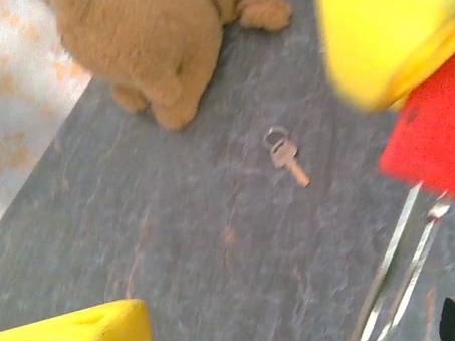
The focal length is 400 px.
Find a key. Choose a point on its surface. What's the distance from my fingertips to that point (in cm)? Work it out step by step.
Where the fingertips would meet: at (289, 318), depth ~ 9.4 cm
Key: at (283, 151), depth ~ 35.0 cm
Ahead = object depth - fingertip depth = 35.0 - 9.4 = 25.6 cm
Right of the fingertips ~ -0.2 cm
Down from the fingertips ~ -5.3 cm
Distance = sqrt(ahead**2 + right**2 + down**2) = sqrt(25.6**2 + (-0.2)**2 + (-5.3)**2) = 26.1 cm
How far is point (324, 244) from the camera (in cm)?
29.9
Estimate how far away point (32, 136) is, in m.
0.514
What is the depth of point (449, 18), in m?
0.069
